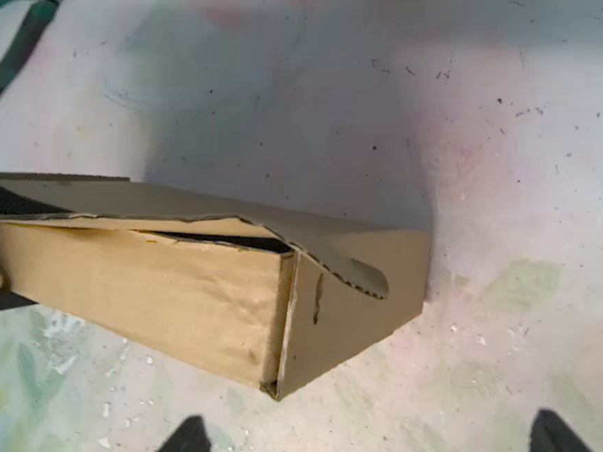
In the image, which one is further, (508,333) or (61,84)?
(61,84)

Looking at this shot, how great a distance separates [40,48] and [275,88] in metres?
0.334

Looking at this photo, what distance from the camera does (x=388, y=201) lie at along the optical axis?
0.342 metres

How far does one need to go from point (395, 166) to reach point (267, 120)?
122 mm

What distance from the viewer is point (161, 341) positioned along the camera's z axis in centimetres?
19.0

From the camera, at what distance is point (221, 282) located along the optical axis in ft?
0.567

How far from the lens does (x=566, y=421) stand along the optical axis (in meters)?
0.280

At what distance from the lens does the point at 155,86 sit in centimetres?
46.8

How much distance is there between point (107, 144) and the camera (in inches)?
19.45

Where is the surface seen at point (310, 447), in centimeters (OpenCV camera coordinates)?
(0.9, 14.7, 36.3)

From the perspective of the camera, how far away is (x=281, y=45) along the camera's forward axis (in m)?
0.399

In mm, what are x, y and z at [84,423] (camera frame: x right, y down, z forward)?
(-192, 162, 477)

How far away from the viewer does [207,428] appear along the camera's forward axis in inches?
16.11

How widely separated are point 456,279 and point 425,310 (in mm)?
29

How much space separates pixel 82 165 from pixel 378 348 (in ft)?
1.164

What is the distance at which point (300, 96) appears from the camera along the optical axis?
385 millimetres

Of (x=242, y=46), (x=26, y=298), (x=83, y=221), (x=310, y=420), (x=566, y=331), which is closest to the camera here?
(x=83, y=221)

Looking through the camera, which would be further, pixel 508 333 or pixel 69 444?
pixel 69 444

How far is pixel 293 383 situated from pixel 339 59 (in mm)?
265

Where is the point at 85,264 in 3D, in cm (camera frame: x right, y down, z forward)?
(-8.5, 1.3, 20.4)

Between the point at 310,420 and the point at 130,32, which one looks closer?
the point at 310,420

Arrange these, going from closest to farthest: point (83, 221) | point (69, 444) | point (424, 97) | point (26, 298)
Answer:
1. point (83, 221)
2. point (26, 298)
3. point (424, 97)
4. point (69, 444)

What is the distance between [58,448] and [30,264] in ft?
1.115
